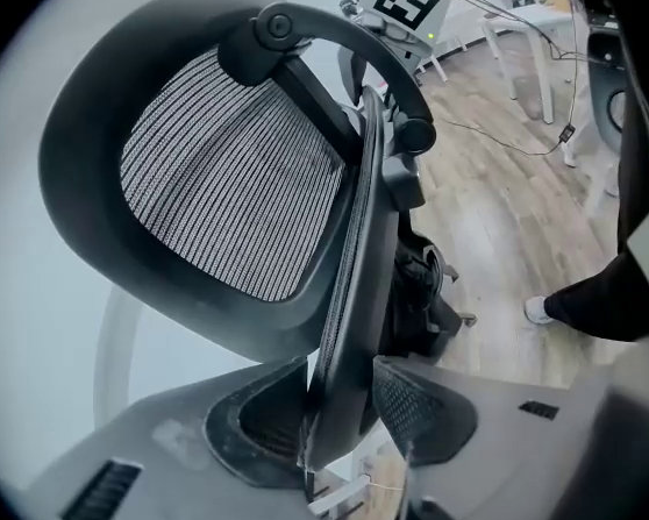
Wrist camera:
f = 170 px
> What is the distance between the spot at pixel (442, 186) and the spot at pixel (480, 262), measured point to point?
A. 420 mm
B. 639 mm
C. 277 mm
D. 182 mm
B
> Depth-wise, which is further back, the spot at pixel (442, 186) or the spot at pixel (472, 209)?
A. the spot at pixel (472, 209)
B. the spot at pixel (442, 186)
B
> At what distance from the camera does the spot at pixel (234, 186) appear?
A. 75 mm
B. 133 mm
B
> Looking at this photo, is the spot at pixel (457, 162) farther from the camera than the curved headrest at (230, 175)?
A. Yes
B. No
A
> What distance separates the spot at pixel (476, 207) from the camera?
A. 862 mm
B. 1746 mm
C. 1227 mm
A
